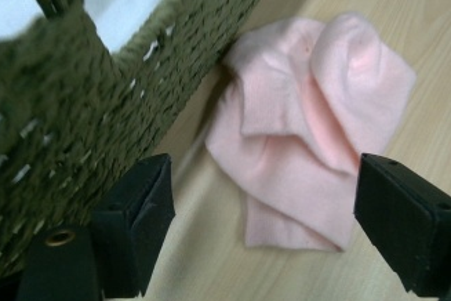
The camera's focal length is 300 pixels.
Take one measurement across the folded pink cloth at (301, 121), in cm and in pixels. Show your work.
Physical size ≈ 13.4 cm
Edge pixels: (255, 244), (341, 15)
Apparent size = sqrt((341 - 255)^2 + (244 - 15)^2) = 245 px
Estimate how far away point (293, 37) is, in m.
0.18
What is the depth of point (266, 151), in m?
0.15
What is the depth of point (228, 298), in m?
0.15
